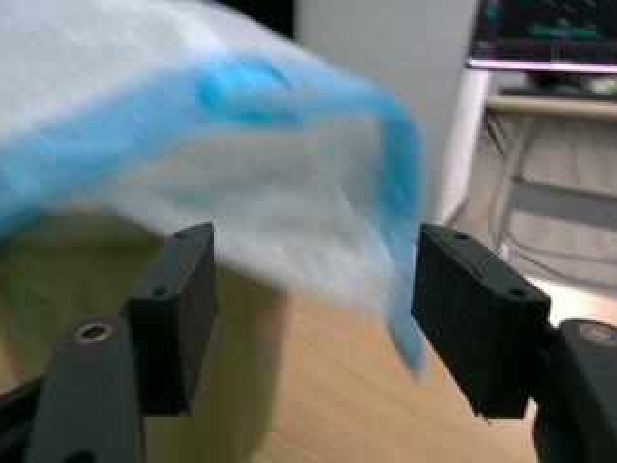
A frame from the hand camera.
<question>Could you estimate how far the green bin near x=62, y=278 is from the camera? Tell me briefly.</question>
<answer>Seen from the camera, the green bin near x=62, y=278 lies at a depth of 0.166 m.</answer>
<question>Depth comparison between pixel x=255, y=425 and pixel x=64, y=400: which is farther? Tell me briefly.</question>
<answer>Ranking pixel x=255, y=425 and pixel x=64, y=400 by depth, the farther comes out as pixel x=255, y=425.</answer>
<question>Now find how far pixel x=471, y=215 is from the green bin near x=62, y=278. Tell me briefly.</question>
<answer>A string stretched from the green bin near x=62, y=278 to pixel x=471, y=215 would measure 2.499 m.</answer>
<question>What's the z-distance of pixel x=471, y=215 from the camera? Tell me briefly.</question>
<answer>Pixel x=471, y=215 sits 2.444 m from the camera.</answer>
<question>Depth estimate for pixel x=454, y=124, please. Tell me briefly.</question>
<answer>Pixel x=454, y=124 sits 1.788 m from the camera.</answer>
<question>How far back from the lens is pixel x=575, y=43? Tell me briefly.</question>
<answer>From the viewpoint of this photo, pixel x=575, y=43 is 1.555 m away.</answer>
